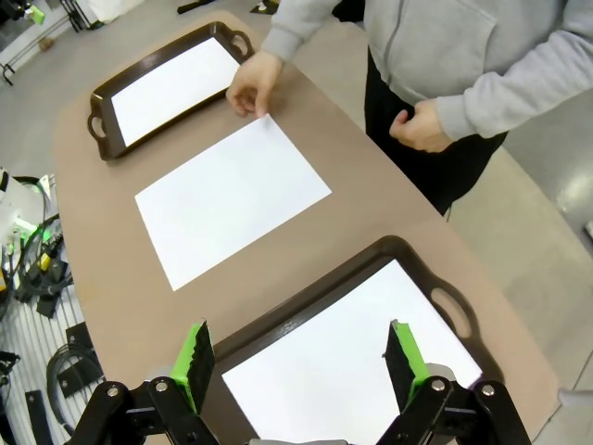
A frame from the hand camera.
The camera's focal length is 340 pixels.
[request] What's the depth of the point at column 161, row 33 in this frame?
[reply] 225.9 centimeters
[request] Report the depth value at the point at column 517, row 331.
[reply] 41.1 centimeters
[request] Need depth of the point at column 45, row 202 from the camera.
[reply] 77.4 centimeters
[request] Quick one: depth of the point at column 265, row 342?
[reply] 44.4 centimeters
